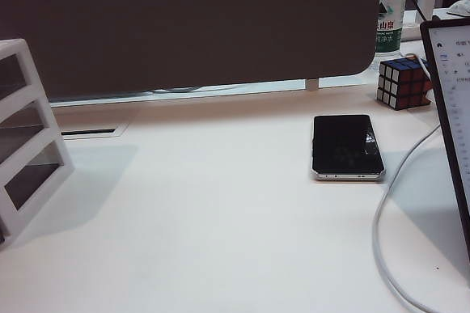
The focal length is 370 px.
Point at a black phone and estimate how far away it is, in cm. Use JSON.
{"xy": [347, 146], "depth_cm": 44.3}
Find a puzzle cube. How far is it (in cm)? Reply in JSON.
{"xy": [404, 82], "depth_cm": 52.1}
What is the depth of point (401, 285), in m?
0.28
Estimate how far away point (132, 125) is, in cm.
58.5
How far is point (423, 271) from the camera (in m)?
0.28
